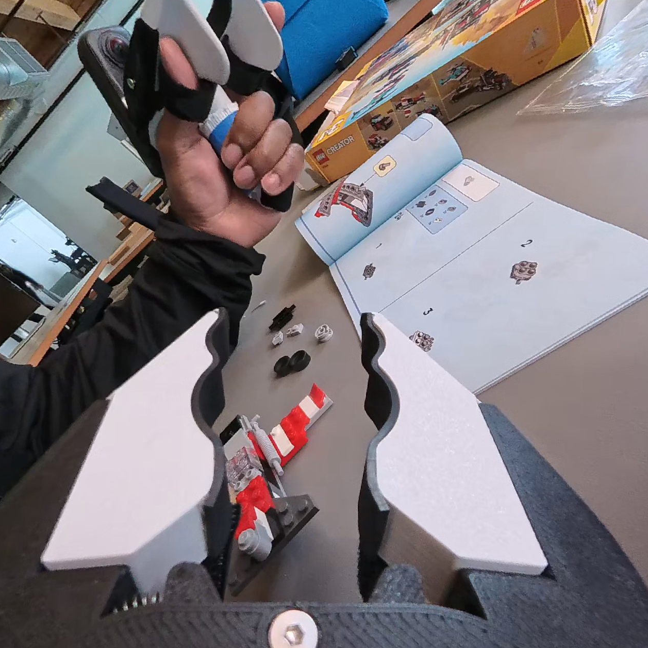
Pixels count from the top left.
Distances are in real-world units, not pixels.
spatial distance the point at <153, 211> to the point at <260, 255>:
1.503 m.
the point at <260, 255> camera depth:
0.351 m.
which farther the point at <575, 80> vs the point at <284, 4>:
The point at <284, 4>.
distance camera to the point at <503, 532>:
0.068 m.
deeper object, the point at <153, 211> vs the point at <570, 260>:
The point at <153, 211>.
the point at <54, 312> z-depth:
2.153 m.
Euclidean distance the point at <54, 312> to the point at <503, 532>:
2.568 m.
